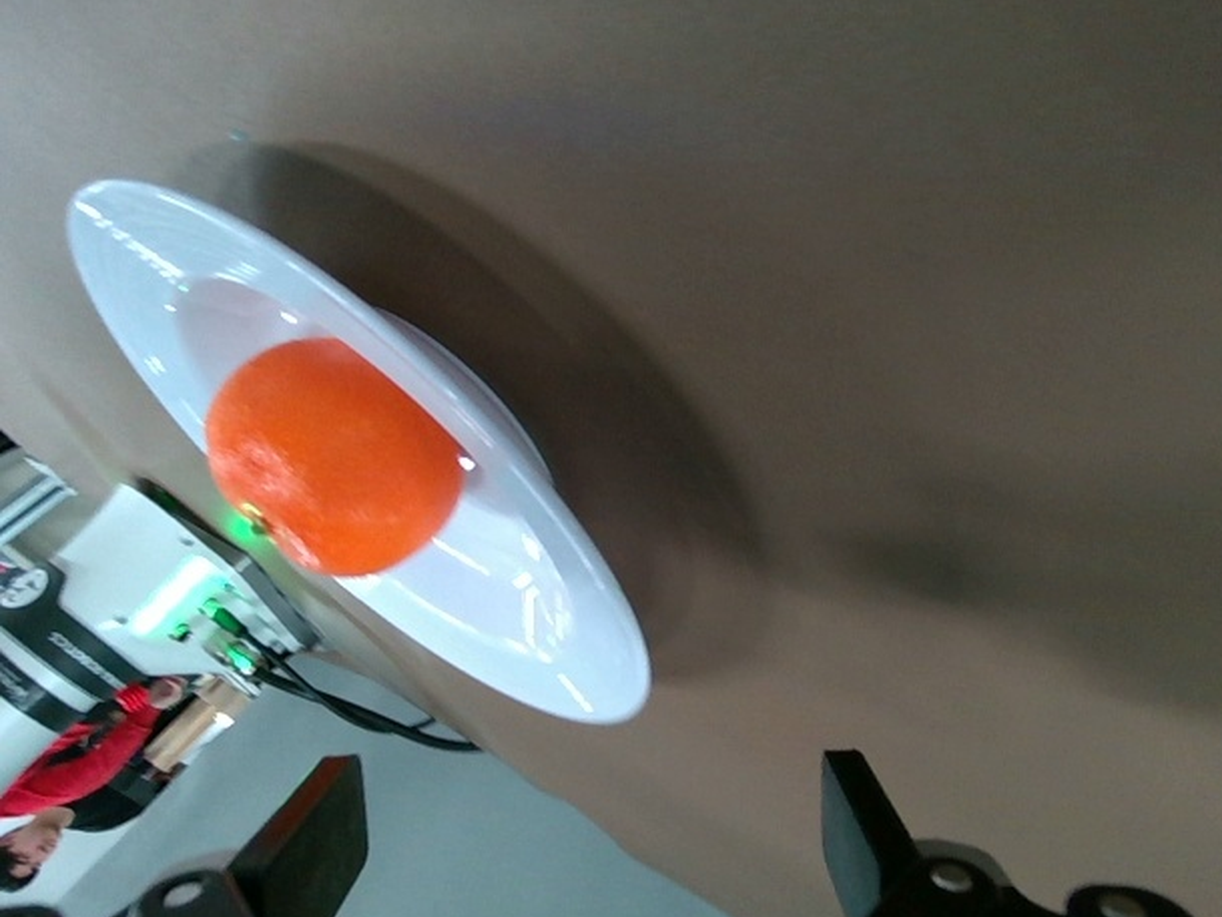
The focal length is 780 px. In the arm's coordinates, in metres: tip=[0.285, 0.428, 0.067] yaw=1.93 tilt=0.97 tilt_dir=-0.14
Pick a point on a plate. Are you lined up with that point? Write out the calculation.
Plate: at (510, 596)
Going straight down, the gripper lands at: (755, 536)
Gap right in the image ~ -0.076 m
Gap up in the image ~ -0.076 m
Image right, in the arm's axes = (cos(yaw), sin(yaw)) = (cos(1.93), sin(1.93)) = (-0.352, 0.936)
Image up, in the arm's axes = (-sin(yaw), cos(yaw)) = (-0.936, -0.352)
Move = gap right * image right + gap up * image up = -0.076 * (-0.352, 0.936) + (-0.076) * (-0.936, -0.352) = (0.098, -0.044) m
New position = tip + move = (0.285, 0.428) + (0.098, -0.044) = (0.383, 0.384) m
Distance to move = sqrt(0.098**2 + (-0.044)**2) = 0.107 m
Lined up (within 0.02 m)? 0.107 >= 0.02, so no
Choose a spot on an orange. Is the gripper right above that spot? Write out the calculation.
Orange: at (332, 458)
Going straight down, the gripper lands at: (755, 536)
Gap right in the image ~ -0.102 m
Gap up in the image ~ 0.007 m
Image right, in the arm's axes = (cos(yaw), sin(yaw)) = (cos(1.93), sin(1.93)) = (-0.352, 0.936)
Image up, in the arm's axes = (-sin(yaw), cos(yaw)) = (-0.936, -0.352)
Move = gap right * image right + gap up * image up = -0.102 * (-0.352, 0.936) + 0.007 * (-0.936, -0.352) = (0.029, -0.098) m
New position = tip + move = (0.285, 0.428) + (0.029, -0.098) = (0.314, 0.330) m
Distance to move = sqrt(0.029**2 + (-0.098)**2) = 0.102 m
Lined up (within 0.02 m)? 0.102 >= 0.02, so no
